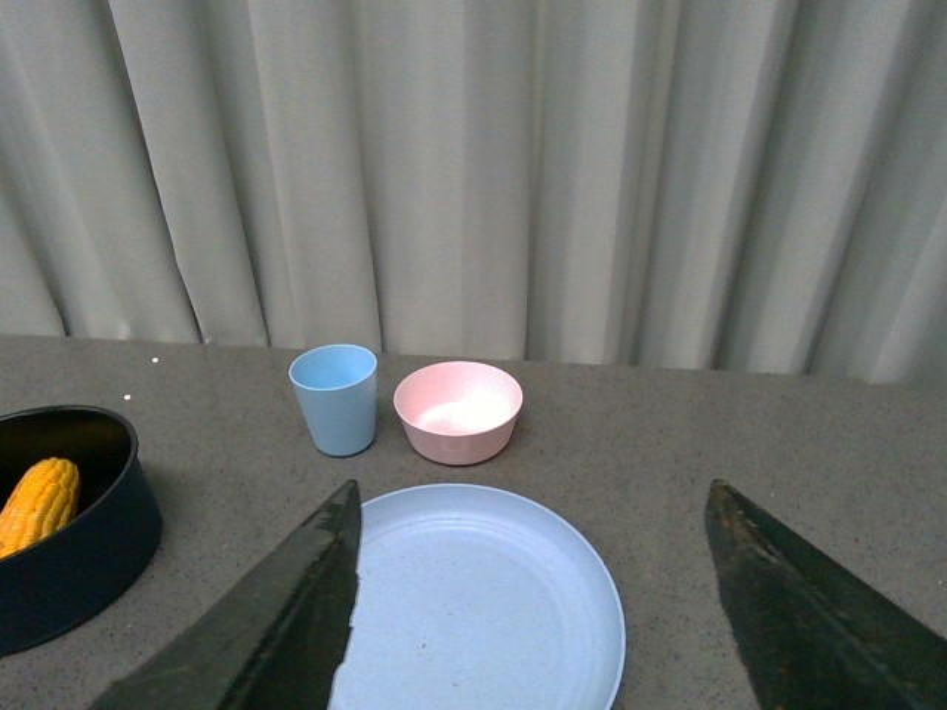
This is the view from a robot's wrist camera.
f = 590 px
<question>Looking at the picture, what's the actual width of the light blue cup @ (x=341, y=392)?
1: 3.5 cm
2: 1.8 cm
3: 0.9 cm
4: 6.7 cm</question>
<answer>4: 6.7 cm</answer>
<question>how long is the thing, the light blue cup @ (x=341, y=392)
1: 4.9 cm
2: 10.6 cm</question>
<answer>2: 10.6 cm</answer>
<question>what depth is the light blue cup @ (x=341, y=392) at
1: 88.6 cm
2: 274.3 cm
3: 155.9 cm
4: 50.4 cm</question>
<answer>4: 50.4 cm</answer>
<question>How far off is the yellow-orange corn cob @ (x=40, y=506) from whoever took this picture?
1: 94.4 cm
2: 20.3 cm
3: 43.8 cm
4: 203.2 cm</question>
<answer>3: 43.8 cm</answer>
